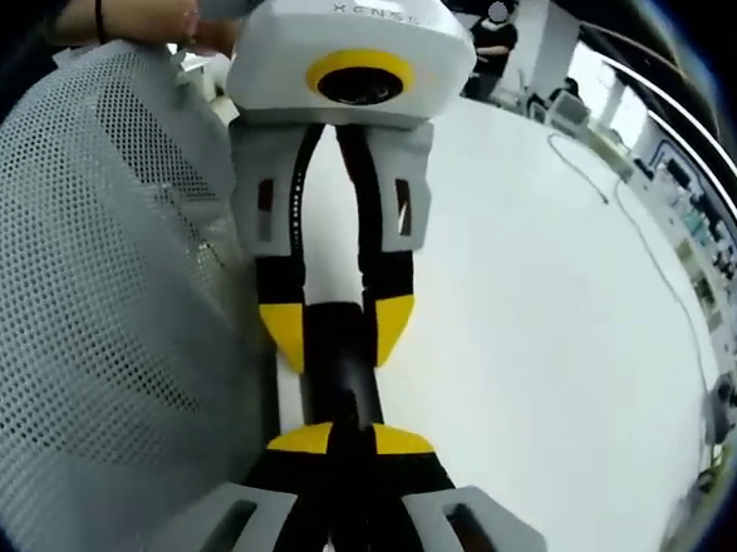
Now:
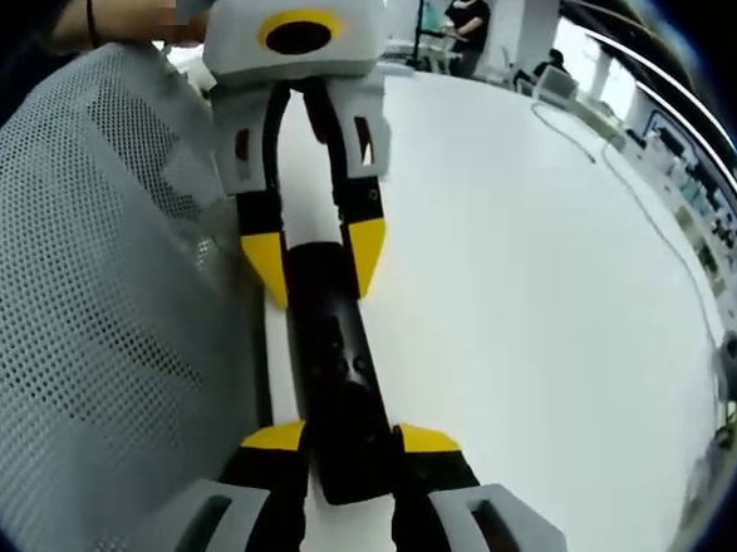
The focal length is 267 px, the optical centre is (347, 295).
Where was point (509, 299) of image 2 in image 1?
[518, 365]
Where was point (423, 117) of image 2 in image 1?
[444, 148]
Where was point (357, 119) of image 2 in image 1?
[398, 182]
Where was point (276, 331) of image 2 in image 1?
[290, 392]
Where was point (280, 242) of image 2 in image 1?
[302, 315]
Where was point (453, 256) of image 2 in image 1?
[470, 319]
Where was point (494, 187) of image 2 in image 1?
[513, 237]
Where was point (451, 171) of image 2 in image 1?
[472, 217]
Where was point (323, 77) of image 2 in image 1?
[366, 126]
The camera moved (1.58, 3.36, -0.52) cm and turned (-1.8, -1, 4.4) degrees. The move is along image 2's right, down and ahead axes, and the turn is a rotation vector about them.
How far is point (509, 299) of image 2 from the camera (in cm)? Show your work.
Same point in image 1: (518, 365)
Lens distortion: too large to triangulate
Estimated depth ≈ 16.5 cm
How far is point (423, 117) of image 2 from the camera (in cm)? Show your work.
Same point in image 1: (444, 148)
Lens distortion: too large to triangulate
Estimated depth ≈ 32.4 cm
